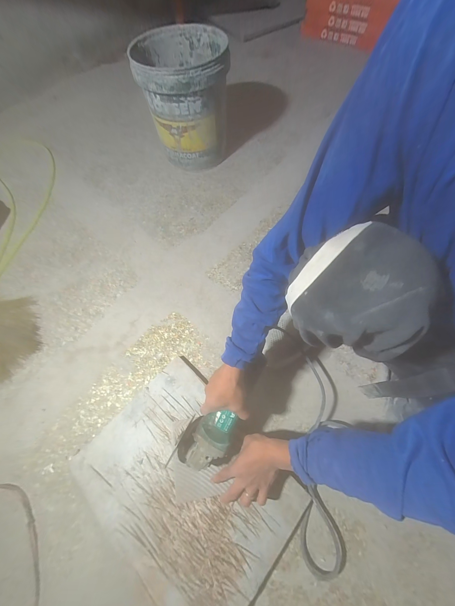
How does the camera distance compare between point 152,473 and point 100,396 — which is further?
point 100,396

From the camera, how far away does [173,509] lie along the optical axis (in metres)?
0.451

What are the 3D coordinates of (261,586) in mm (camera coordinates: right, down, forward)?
(62, 524, 407)

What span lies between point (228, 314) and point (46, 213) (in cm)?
81.7

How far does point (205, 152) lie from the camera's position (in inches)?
33.50

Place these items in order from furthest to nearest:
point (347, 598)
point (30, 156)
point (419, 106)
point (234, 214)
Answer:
point (30, 156) > point (234, 214) > point (347, 598) > point (419, 106)

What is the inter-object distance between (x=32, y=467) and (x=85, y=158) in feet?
3.625

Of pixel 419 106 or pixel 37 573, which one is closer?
pixel 419 106

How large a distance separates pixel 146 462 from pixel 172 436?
7.6 cm

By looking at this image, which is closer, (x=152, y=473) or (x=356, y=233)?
(x=356, y=233)

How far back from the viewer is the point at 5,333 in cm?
64.0

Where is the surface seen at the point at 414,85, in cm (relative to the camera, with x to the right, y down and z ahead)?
(12.4, -14.4, 14.6)

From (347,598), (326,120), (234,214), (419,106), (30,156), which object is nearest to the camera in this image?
(419,106)

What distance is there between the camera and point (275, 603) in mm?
402

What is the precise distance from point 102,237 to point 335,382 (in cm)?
87.4

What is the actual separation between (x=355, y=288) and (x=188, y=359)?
501mm

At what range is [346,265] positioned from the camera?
0.183m

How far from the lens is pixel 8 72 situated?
1.037m

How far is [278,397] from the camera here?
1.782 feet

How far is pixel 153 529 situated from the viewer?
43.9 cm

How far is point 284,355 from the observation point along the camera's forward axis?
1.827ft

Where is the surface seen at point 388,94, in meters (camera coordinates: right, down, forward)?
(0.118, -0.153, 0.162)

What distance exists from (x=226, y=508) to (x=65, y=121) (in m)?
1.658
